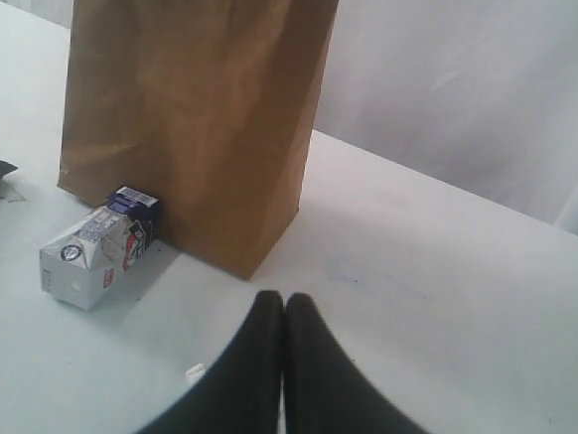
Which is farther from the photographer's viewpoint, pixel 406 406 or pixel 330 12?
pixel 406 406

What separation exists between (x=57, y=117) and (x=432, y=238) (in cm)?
46.9

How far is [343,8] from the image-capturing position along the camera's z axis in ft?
2.321

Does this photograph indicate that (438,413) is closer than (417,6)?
Yes

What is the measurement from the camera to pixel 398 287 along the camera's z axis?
0.480 metres

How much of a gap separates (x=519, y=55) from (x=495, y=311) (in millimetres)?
367

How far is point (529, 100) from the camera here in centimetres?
67.7

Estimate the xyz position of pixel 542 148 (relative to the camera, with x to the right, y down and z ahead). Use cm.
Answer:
(36.2, -9.8, 70.5)

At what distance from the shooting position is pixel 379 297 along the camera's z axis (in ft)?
1.524

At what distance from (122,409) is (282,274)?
0.598ft

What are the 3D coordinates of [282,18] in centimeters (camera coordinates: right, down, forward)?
(-0.4, -12.9, 31.5)

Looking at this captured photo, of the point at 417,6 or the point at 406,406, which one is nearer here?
the point at 406,406

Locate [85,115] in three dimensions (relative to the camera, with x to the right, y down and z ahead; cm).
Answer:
(-17.7, -8.8, 42.4)

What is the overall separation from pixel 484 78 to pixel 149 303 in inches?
21.49

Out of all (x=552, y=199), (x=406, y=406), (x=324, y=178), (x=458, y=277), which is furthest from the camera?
(x=552, y=199)

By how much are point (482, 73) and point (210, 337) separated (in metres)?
0.531

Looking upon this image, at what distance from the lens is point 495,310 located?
48.6 cm

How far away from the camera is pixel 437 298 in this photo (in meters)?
0.481

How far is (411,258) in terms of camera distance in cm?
52.2

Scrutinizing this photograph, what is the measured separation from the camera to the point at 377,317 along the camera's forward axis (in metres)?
0.443

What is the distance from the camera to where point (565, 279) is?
553 mm

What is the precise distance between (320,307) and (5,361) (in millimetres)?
242

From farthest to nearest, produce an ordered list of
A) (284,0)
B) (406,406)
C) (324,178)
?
(324,178), (406,406), (284,0)
